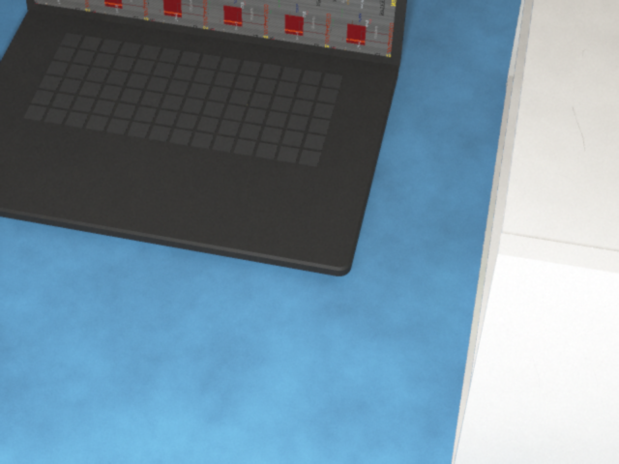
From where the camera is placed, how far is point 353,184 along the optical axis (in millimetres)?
1000

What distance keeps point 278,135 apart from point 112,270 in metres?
0.188

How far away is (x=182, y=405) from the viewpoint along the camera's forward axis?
0.883 metres

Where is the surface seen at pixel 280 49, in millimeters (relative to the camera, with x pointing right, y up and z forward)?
(-27, 168, 1099)

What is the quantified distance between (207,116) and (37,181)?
15.8cm

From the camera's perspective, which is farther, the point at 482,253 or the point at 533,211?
the point at 482,253

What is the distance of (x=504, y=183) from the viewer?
799 millimetres

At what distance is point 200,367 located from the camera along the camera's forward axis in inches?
35.56

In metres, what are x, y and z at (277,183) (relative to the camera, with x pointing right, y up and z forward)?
(-0.027, 0.041, 1.000)

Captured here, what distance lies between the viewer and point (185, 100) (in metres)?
1.060

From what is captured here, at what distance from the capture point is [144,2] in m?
1.099

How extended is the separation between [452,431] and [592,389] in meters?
0.239

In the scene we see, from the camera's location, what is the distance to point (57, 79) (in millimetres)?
1074

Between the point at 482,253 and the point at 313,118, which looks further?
the point at 313,118

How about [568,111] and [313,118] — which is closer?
[568,111]

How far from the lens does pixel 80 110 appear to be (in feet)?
3.446

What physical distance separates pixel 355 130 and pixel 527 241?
1.559 ft
